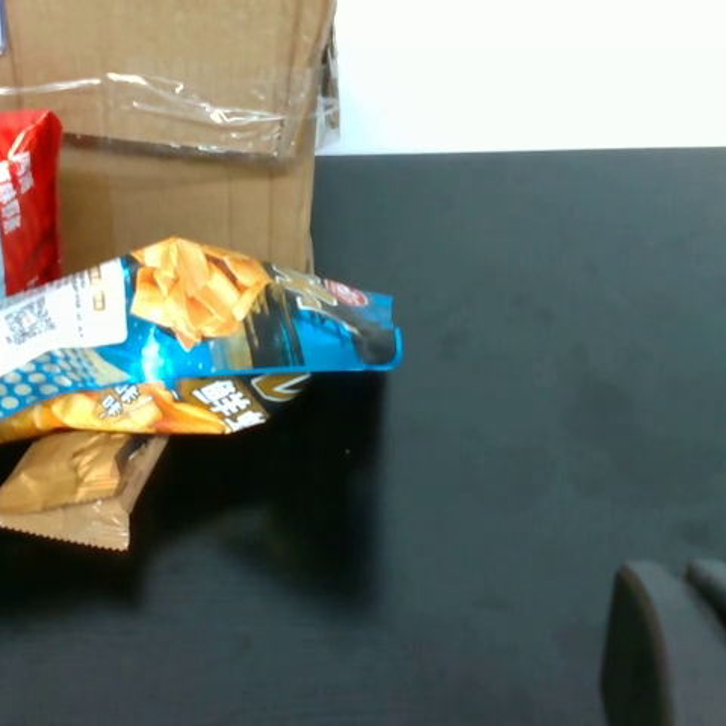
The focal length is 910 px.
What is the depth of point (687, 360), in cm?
44.7
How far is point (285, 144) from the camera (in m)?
0.39
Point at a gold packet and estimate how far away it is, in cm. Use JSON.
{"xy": [77, 483], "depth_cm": 36.2}
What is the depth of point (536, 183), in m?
0.57
